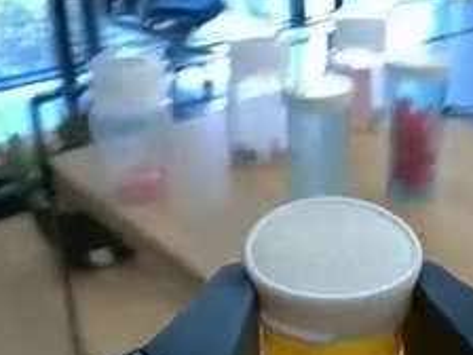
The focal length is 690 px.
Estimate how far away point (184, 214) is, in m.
0.294
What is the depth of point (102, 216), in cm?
31.3
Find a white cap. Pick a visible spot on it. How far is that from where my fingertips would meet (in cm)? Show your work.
Where the fingertips would meet: pixel (337, 290), depth ≈ 10.9 cm
White cap: pixel (330, 248), depth ≈ 10.0 cm
Forward = object depth − fingertip depth = 10.0 − 10.9 = -0.9 cm
Right of the fingertips ≈ -0.2 cm
Down from the fingertips ≈ -0.8 cm
Distance = √(forward² + right² + down²) = √((-0.9)² + (-0.2)² + (-0.8)²) = 1.2 cm
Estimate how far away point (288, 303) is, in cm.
9.3
